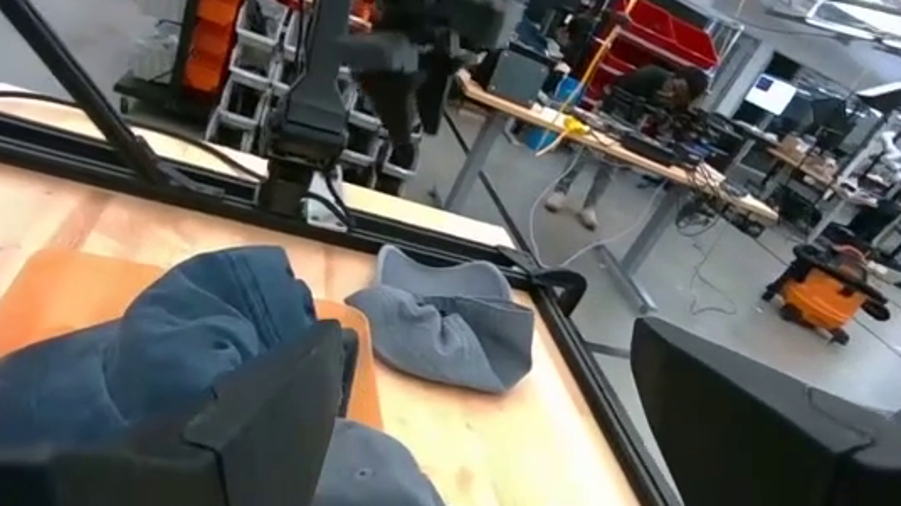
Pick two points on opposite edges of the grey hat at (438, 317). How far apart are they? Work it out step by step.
Physical span ≈ 19.7 cm
Opposite edges: (347, 299), (531, 336)
Apparent span = sqrt((531 - 347)^2 + (336 - 299)^2) = 188 px
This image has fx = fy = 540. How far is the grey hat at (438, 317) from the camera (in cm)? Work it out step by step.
Distance = focal length * physical span / apparent span = 540 * 19.7 / 188 = 56.6 cm
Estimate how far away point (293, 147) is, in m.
0.60
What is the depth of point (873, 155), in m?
4.76
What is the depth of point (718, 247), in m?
4.52
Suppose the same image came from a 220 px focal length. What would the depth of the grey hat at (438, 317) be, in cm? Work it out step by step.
Distance = focal length * physical span / apparent span = 220 * 19.7 / 188 = 23.1 cm
